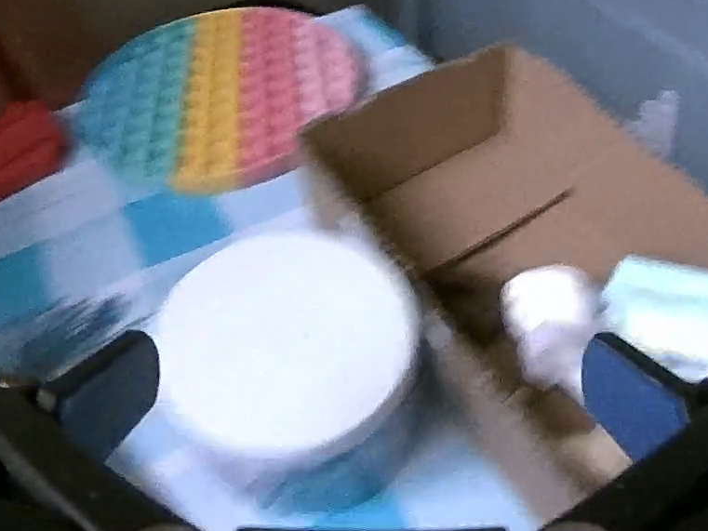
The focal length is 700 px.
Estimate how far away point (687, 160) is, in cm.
71.5
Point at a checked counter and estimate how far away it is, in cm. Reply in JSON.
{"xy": [81, 221], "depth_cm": 38.5}
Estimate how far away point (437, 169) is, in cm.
38.8
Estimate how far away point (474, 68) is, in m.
0.362
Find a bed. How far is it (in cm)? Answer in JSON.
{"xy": [703, 71], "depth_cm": 66.0}
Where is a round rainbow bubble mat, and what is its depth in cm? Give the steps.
Position in the image: (220, 100)
Endpoints: (78, 141), (366, 58)
Size in the image = √((366 − 78)² + (141 − 58)²) = 300 px
Actual size ≈ 20.3 cm
Distance from the camera = focal length × actual size ÷ size in the image = 700 × 20.3 ÷ 300 = 47.4 cm
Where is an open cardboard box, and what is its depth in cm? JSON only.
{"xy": [472, 146], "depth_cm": 39.7}
